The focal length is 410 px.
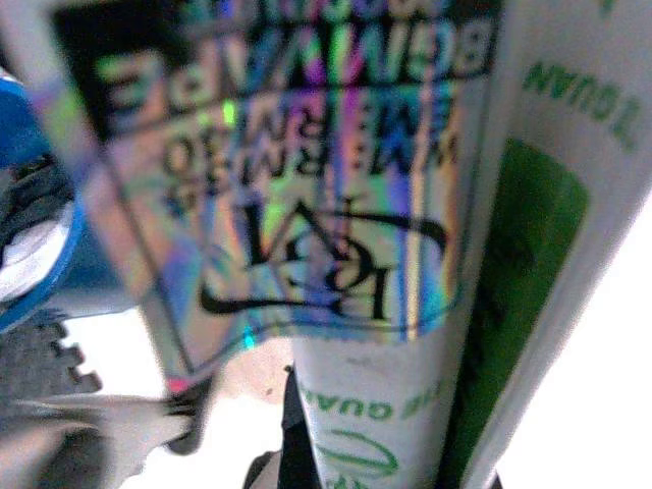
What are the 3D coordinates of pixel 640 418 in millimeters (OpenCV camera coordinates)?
(435, 247, 562)

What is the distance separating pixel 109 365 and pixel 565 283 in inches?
28.85

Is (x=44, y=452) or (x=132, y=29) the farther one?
(x=44, y=452)

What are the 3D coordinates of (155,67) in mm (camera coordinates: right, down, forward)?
(-20, -20, 48)

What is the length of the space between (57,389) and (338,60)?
77.9 cm

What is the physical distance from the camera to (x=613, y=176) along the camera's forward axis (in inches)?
2.26

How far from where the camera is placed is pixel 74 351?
662 millimetres

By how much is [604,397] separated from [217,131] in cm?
70.0

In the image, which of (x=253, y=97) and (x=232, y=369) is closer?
(x=253, y=97)

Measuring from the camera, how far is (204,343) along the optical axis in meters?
0.068

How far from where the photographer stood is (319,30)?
0.157ft

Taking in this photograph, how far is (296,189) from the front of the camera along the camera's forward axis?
57 millimetres

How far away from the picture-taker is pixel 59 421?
0.402 m

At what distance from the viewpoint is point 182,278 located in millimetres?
61

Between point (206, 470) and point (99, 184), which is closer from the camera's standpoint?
point (99, 184)

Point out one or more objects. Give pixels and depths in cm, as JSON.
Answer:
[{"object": "foil-labelled pack", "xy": [336, 224], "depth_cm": 6.0}]

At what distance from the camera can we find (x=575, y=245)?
0.063 meters

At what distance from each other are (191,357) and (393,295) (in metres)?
0.035
